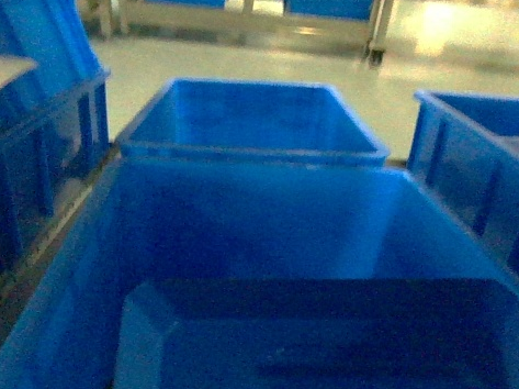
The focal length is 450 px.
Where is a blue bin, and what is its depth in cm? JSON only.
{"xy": [198, 119], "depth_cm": 89.7}
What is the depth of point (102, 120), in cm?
85.5
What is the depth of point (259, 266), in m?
0.53
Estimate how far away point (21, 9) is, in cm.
59.5
